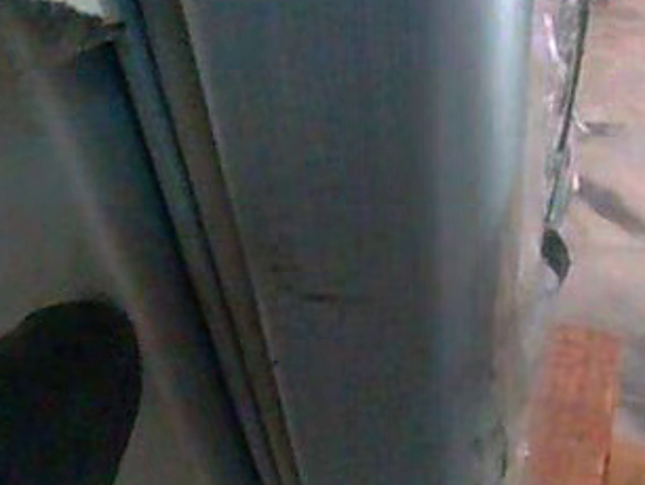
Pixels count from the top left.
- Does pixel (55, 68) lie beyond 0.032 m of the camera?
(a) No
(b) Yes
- (b) Yes
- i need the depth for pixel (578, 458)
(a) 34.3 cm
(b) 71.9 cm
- (b) 71.9 cm
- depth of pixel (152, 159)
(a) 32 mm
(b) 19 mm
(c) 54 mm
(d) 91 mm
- (d) 91 mm
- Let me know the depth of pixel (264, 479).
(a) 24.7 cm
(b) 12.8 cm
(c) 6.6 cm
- (b) 12.8 cm
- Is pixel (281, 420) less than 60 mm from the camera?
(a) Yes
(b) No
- (b) No
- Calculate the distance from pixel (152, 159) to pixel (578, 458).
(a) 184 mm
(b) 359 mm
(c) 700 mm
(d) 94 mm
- (c) 700 mm
